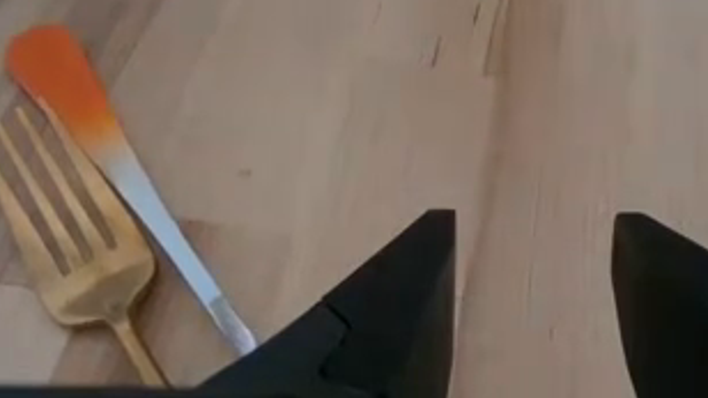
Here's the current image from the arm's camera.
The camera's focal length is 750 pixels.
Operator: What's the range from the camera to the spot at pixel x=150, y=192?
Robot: 212 mm
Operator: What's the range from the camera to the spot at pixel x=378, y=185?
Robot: 214 mm
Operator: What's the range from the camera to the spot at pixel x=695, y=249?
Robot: 88 mm
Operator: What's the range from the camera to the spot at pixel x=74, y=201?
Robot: 215 mm
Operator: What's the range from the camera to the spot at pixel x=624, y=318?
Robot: 98 mm
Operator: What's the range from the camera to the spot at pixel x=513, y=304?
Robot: 194 mm
